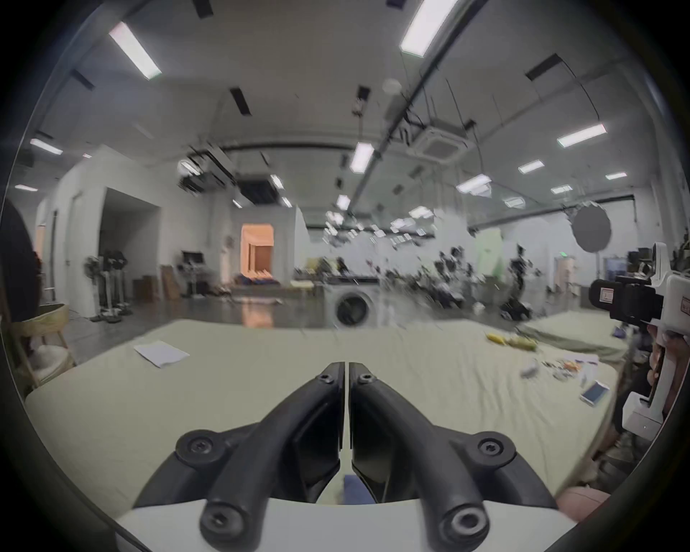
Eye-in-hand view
[request] Measure the surface at [283, 355] to the surface at [435, 181], straight line. Use feet. Answer in a sentence.
[reply] The real-world distance between the surface at [283, 355] and the surface at [435, 181] is approximately 28.0 ft.
[request] Measure the surface at [219, 215] to the surface at [387, 375], straight line. Use feet. Answer in a sentence.
[reply] The real-world distance between the surface at [219, 215] and the surface at [387, 375] is approximately 22.9 ft.
[request] Measure the surface at [425, 120] to the surface at [482, 317], straight line. Use feet. Answer in a sentence.
[reply] The real-world distance between the surface at [425, 120] and the surface at [482, 317] is approximately 18.0 ft.
[request] distance camera the surface at [425, 120]
Use feet. Answer in a sentence.
[reply] The distance from the camera to the surface at [425, 120] is 14.6 ft.
[request] Can you tell me which is farther away, the surface at [482, 317] or the surface at [247, 186]? Answer in a sentence.
[reply] Between the surface at [482, 317] and the surface at [247, 186], the one lying at greater depth is the surface at [247, 186].
[request] So how far away from us is the surface at [435, 181] in this picture in feet? Answer in a sentence.
[reply] The surface at [435, 181] sits 23.3 ft from the camera.
